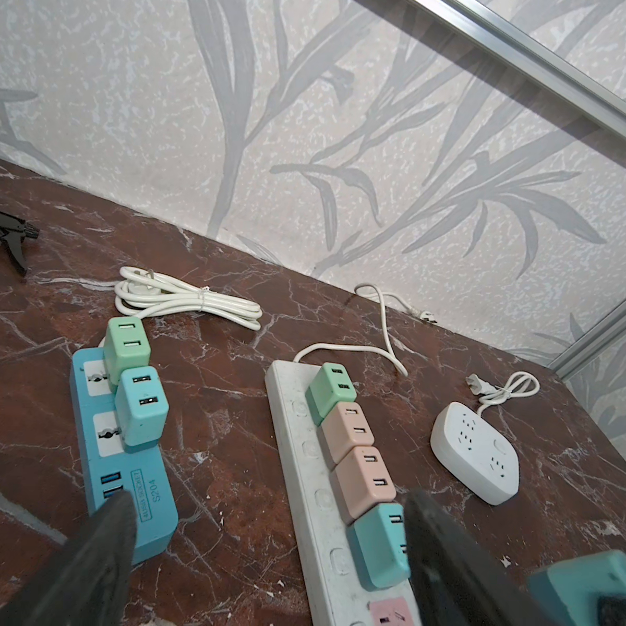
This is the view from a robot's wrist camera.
1. vertically in the picture, does the green adapter at (126, 342) go down or up to reach the blue power strip at (158, 488)?
(a) down
(b) up
a
2. Relative to the teal adapter at (142, 403), where is the blue power strip at (158, 488) along the camera's left/right, up/down and forward/back axes?
(a) 0.3 inches right, 2.3 inches down, 0.3 inches forward
(b) 0.3 inches right, 2.3 inches up, 0.3 inches forward
a
3. In this image, should the gripper shift left or right to narrow the gap between itself and the green adapter at (126, 342)?
(a) right
(b) left
b
